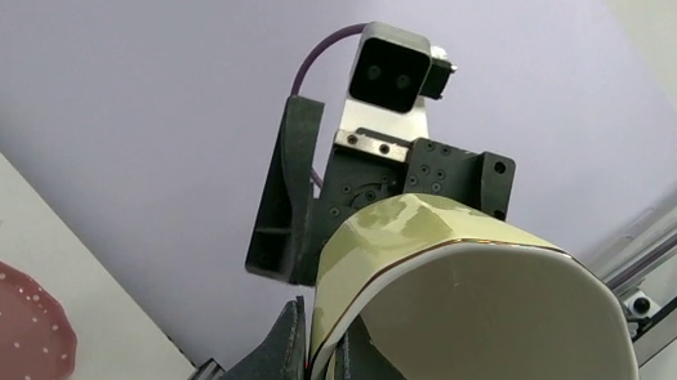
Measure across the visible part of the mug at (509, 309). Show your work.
Physical size ≈ 7.6 cm
Endpoints: (313, 318), (620, 305)
Apparent size = sqrt((620 - 313)^2 + (318 - 305)^2) = 307 px
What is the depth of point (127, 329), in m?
0.753
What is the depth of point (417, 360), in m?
0.181
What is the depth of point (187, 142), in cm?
81.2
